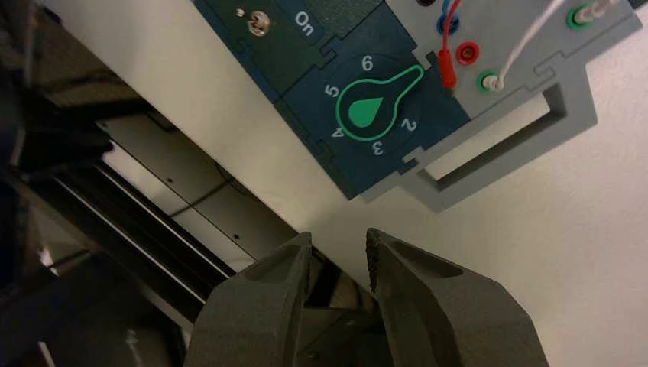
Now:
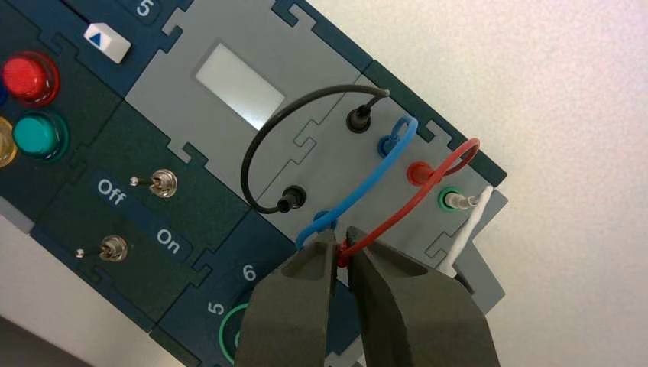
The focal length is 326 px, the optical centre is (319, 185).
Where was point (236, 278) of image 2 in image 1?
[355, 66]
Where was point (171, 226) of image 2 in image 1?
[309, 9]
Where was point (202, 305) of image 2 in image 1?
[321, 86]
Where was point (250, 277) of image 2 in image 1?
[367, 67]
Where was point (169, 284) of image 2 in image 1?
[297, 63]
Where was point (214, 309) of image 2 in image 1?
[330, 91]
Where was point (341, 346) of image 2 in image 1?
[430, 142]
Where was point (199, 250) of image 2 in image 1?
[329, 35]
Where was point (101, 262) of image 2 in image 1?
[246, 35]
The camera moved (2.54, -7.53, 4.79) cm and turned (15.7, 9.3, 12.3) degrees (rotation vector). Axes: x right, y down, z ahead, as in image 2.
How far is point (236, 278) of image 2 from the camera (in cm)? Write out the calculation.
In image 1: (355, 66)
Lens distortion: small
Without the rotation = (355, 66) rotated by (-15.7, -9.3, -12.3) degrees = (286, 161)
Parallax in y = 161 - 278 = -117 px
Pixels from centre = 161 - 185 = -24 px
Depth = (focal length * move down - pixels from centre * move ahead) / parallax = (326 * (-7.53) - (-24) * 4.79) / (-117) = (-2454.78 - (-114.96)) / (-117) = -2339.82 / (-117) = 20.0 cm
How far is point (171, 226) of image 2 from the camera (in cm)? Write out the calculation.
In image 1: (309, 9)
Lens distortion: small
Without the rotation = (309, 9) rotated by (-15.7, -9.3, -12.3) degrees = (233, 119)
Parallax in y = 119 - 226 = -107 px
Pixels from centre = 119 - 185 = -66 px
Depth = (focal length * move down - pixels from centre * move ahead) / parallax = (326 * (-7.53) - (-66) * 4.79) / (-107) = (-2454.78 - (-316.14)) / (-107) = -2138.64 / (-107) = 20.0 cm
